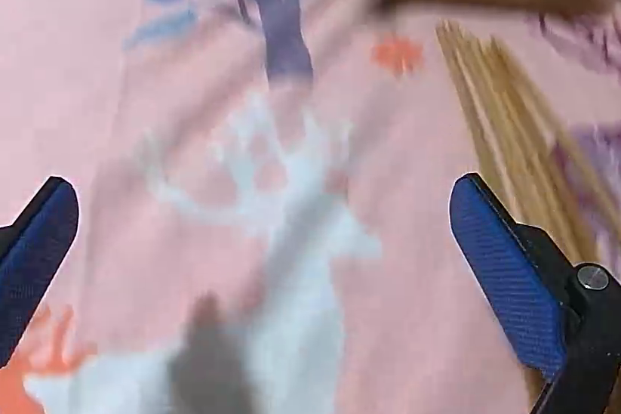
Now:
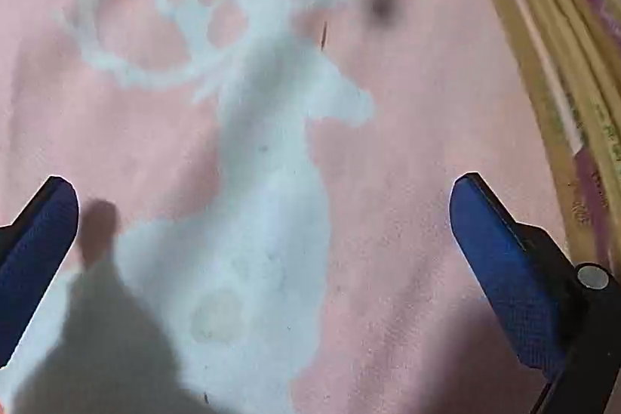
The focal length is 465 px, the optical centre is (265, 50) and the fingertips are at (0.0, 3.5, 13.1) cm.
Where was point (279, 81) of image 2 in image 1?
[311, 224]
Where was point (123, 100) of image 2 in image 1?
[185, 229]
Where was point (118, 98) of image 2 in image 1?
[180, 227]
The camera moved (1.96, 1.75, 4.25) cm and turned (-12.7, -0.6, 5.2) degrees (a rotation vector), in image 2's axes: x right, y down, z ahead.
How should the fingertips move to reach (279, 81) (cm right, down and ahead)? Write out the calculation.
Match in image 1: (311, 224)
Lens distortion: too large to triangulate
Depth by eye ≈ 13.7 cm
Right of the camera = (x - centre x) * depth / focal length = (279 - 265) * 13.7 / 465 = 0.4 cm
Down from the camera = (y - centre y) * depth / focal length = (81 - 50) * 13.7 / 465 = 0.9 cm
Offset = (right, down, depth) - fingertips = (0.4, 0.9, 13.7) - (0.0, 3.5, 13.1) = (0.4, -2.6, 0.6) cm
Between the fingers? no
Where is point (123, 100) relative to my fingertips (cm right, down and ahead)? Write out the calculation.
Match in image 1: (185, 229)
Lens distortion: noticeable, but triangulation still works here
Without the rotation = (185, 229) rotated by (12.7, 0.6, -5.2) degrees = (206, 124)
Parallax in x = 206 - 123 = 83 px
Pixels from centre = 206 - 265 = -59 px
Depth = (focal length * move right - pixels from centre * move ahead) / parallax = (465 * 1.96 - (-59) * 4.25) / 83 = (911.4 - (-250.75)) / 83 = 1162.15 / 83 = 14.0 cm
Right of the camera = (x - centre x) * depth / focal length = (123 - 265) * 14.0 / 465 = -4.3 cm
Down from the camera = (y - centre y) * depth / focal length = (100 - 50) * 14.0 / 465 = 1.5 cm
Offset = (right, down, depth) - fingertips = (-4.3, 1.5, 14.0) - (0.0, 3.5, 13.1) = (-4.3, -2.0, 0.9) cm
Between the fingers? maybe
